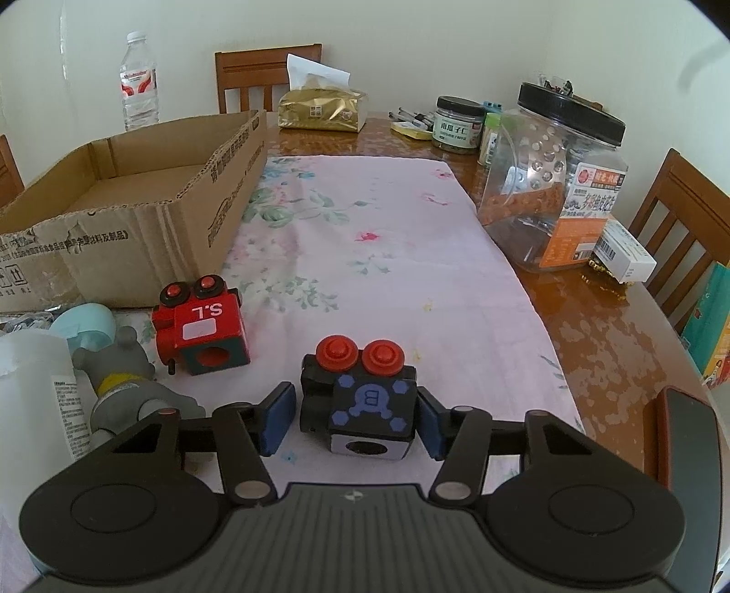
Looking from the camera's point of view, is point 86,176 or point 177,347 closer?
point 177,347

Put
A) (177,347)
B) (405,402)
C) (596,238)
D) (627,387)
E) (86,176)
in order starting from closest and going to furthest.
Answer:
(405,402)
(177,347)
(627,387)
(596,238)
(86,176)

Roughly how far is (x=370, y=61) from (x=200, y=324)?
126.8 centimetres

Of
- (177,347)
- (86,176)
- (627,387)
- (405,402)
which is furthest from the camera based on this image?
(86,176)

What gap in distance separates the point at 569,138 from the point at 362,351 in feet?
0.655

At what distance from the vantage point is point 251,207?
28.9 centimetres

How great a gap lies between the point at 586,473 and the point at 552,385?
5.33 inches

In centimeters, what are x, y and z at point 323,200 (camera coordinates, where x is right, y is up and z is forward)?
(-2.7, 10.3, 30.1)

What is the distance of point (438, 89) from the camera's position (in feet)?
3.588

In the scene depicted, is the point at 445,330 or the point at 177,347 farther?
the point at 445,330

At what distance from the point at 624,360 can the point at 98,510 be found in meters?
0.282

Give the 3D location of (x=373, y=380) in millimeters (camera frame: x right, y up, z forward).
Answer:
(8, -25, 123)

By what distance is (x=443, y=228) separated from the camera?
27.6 centimetres

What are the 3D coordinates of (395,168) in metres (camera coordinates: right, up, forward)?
(0.050, 0.168, 0.367)

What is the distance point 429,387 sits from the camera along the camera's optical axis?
0.170 metres

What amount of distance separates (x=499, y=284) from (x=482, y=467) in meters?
0.191

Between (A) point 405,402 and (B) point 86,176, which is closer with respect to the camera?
(A) point 405,402

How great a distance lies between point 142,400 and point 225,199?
0.508 feet

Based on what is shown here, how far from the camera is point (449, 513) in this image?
49 millimetres

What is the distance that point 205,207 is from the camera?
182 millimetres

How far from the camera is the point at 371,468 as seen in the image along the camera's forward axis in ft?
0.455

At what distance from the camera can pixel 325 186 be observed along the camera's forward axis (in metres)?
0.322

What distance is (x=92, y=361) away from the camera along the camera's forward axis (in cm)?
12.4
